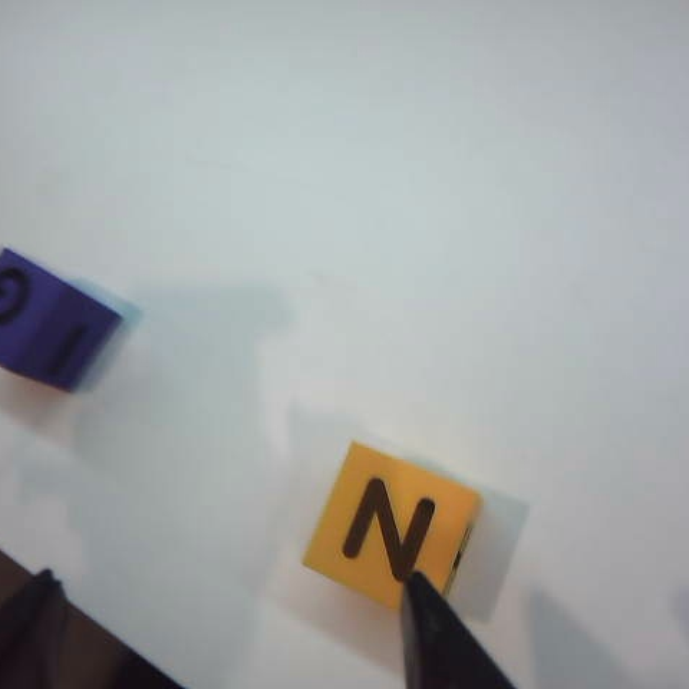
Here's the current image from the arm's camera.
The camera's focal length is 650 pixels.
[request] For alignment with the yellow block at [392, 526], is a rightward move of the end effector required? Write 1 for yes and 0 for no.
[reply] 1
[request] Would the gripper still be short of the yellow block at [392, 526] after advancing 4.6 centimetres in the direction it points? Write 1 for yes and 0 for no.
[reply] 1
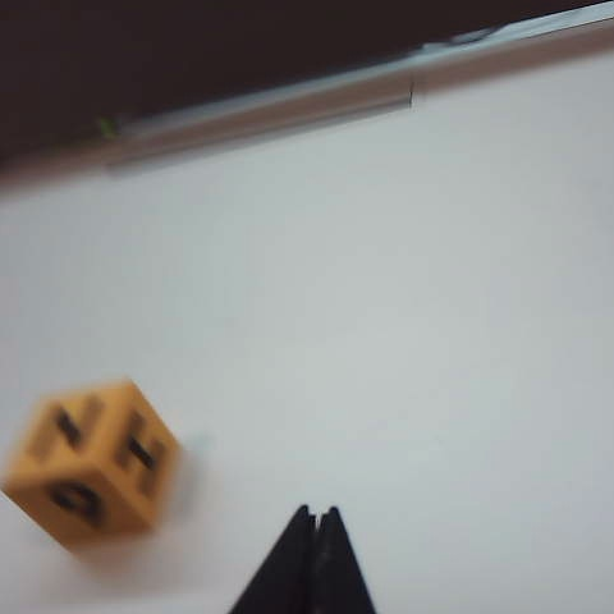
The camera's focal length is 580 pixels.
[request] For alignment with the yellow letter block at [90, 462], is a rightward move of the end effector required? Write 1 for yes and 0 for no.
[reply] 0
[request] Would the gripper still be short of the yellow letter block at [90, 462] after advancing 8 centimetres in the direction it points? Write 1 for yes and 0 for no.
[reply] 1
